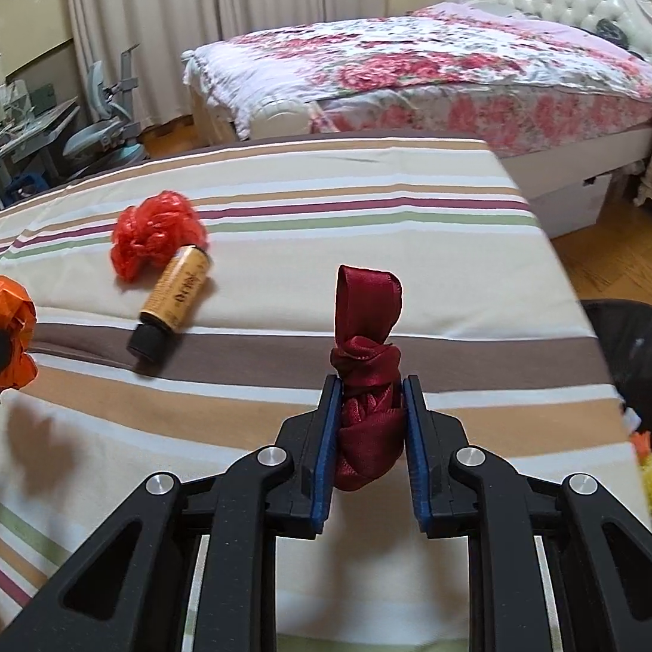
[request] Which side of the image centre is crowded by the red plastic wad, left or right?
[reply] left
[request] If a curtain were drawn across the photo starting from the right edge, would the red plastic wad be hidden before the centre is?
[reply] no
